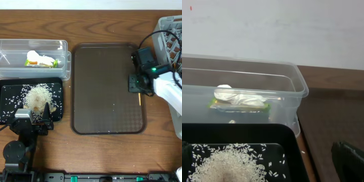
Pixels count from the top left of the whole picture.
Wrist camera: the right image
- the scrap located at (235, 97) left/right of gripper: left
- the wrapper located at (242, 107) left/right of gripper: left
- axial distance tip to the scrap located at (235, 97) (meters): 0.163
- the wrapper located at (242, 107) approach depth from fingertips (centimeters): 16.5
